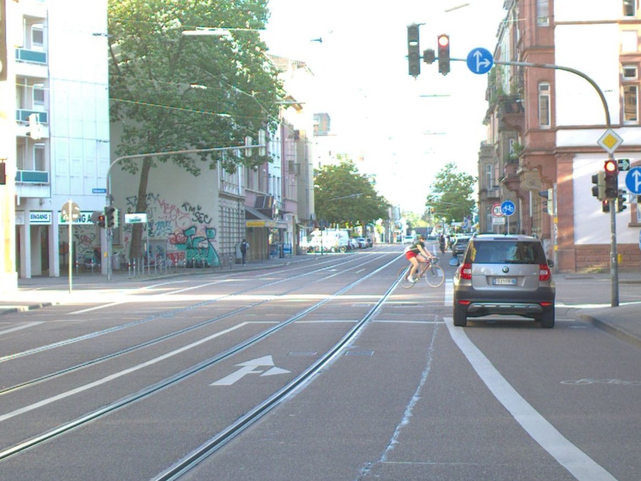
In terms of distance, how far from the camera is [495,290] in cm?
3249

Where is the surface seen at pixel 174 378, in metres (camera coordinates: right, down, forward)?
(-1.65, 1.55, 21.38)

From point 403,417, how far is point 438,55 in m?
24.4

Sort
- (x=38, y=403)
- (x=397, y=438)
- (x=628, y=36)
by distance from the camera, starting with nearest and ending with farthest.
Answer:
(x=397, y=438) → (x=38, y=403) → (x=628, y=36)

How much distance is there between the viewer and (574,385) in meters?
19.4

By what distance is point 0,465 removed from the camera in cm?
1420

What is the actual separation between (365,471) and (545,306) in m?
20.2

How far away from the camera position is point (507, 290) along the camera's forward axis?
32.5 m

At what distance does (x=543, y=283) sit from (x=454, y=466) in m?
19.5

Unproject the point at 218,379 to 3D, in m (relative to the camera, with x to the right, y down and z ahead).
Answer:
(-1.16, 1.56, 21.38)

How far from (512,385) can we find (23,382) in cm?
597

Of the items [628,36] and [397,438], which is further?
[628,36]

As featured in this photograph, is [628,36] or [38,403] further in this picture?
[628,36]

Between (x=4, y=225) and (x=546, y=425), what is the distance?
39115 mm

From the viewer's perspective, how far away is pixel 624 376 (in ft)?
66.1

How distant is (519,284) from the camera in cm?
3247

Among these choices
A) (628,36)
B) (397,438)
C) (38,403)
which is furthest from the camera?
(628,36)

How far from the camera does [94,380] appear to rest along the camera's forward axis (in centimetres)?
2166

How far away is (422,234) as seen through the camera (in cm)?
5712

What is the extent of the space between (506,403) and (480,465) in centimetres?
430

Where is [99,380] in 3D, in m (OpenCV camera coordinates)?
(-2.52, 1.58, 21.54)

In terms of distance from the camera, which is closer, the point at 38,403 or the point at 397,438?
the point at 397,438

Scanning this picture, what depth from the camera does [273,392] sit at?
63.6ft
